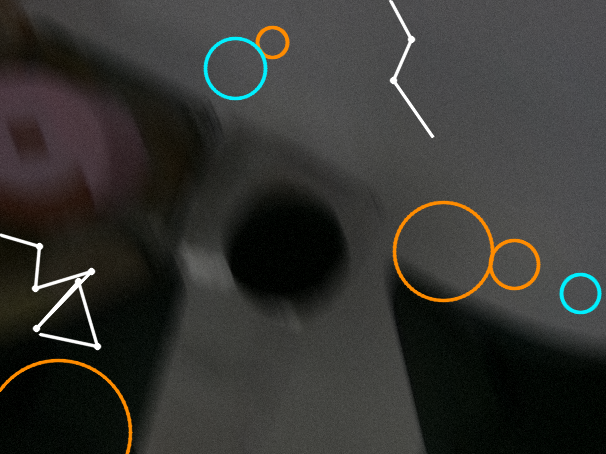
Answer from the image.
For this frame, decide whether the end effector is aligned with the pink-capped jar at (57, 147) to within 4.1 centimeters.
No

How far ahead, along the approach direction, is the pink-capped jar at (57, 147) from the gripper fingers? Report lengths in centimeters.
Roughly 0.8 centimeters.

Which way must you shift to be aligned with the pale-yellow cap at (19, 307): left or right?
Hmm, left.

